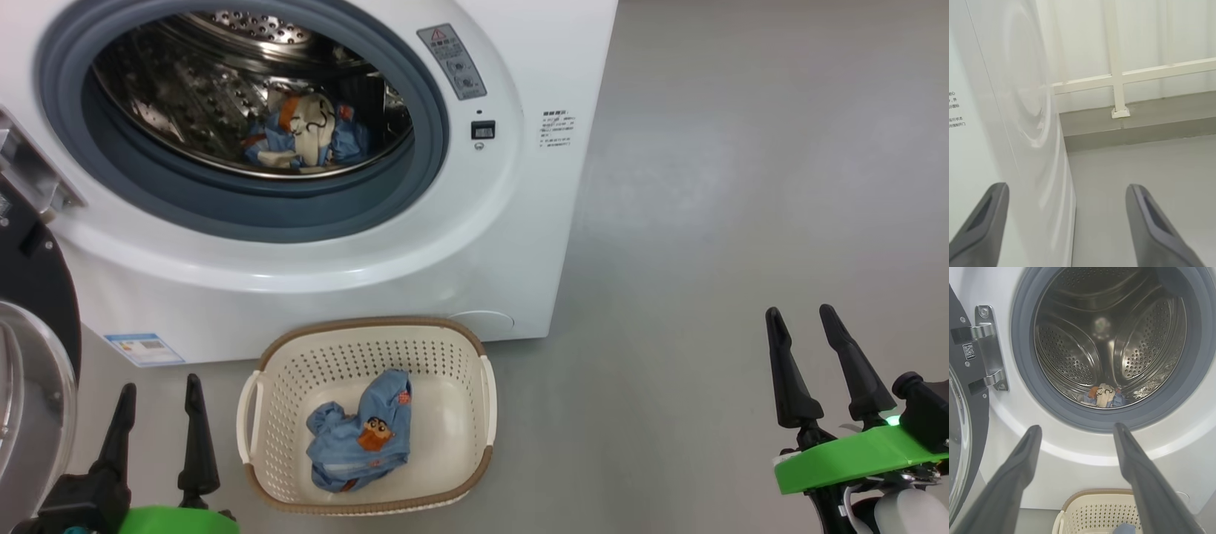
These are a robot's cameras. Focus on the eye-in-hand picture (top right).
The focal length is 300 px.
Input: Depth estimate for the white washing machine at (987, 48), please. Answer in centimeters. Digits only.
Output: 34.5
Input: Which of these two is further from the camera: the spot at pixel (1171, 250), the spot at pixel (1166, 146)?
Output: spot at pixel (1166, 146)
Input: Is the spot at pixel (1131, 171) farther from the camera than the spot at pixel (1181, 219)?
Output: Yep
